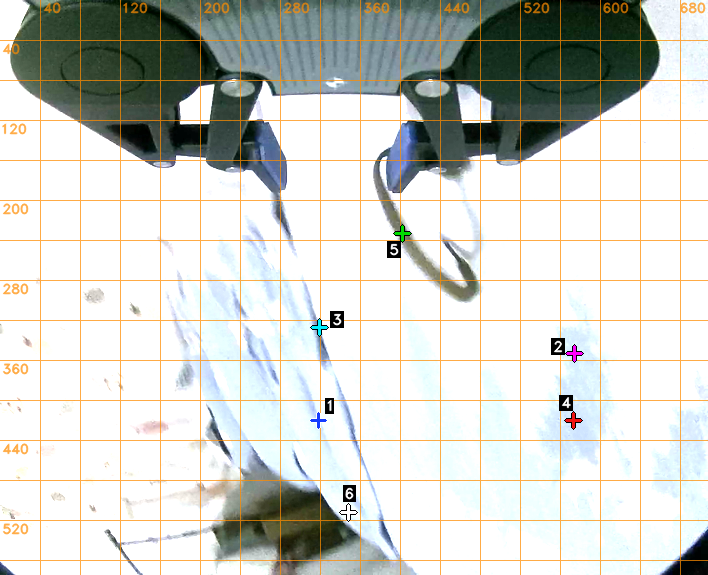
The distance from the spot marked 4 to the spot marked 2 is 4.4 cm.
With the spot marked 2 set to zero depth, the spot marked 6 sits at 45.4 cm.
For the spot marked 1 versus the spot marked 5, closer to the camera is the spot marked 5.
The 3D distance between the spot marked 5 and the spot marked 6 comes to 66.8 cm.
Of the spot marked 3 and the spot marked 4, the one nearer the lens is the spot marked 4.
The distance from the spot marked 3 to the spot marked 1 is 25.7 cm.
